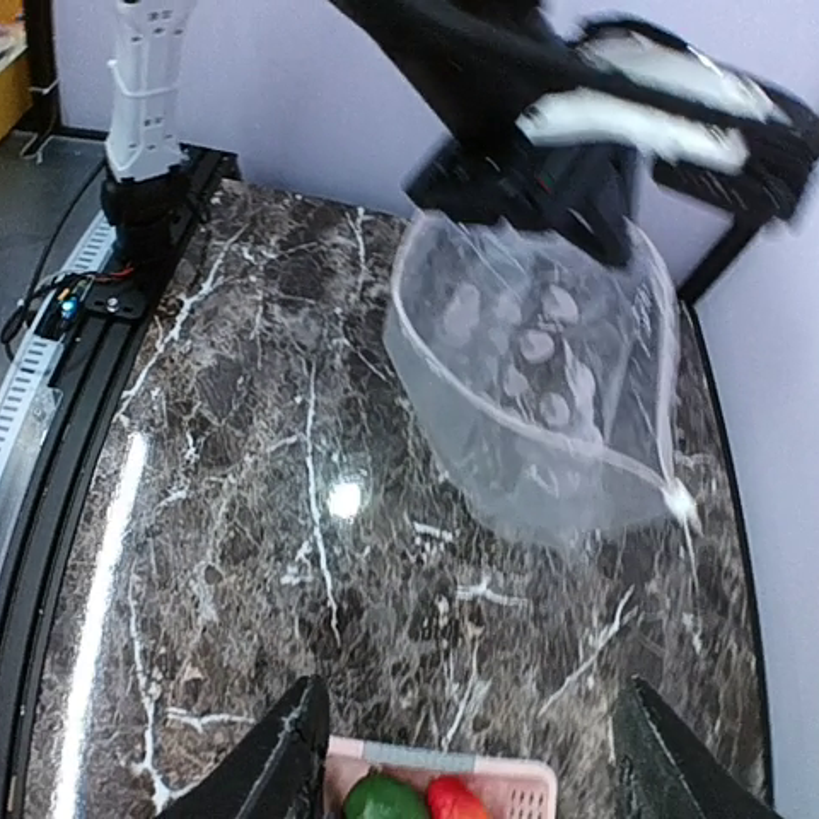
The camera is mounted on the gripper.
From the end effector fingertips to the fruit at pixel x=377, y=797 it is 345 millimeters.
